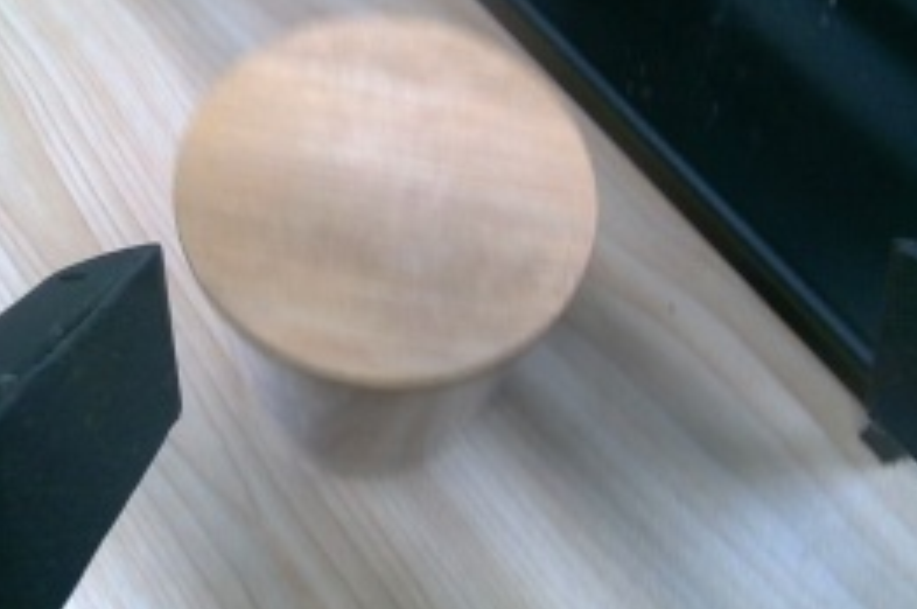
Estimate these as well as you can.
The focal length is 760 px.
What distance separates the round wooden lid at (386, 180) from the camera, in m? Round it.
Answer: About 0.12 m from the camera.
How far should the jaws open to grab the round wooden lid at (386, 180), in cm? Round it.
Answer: Something like 7 cm.
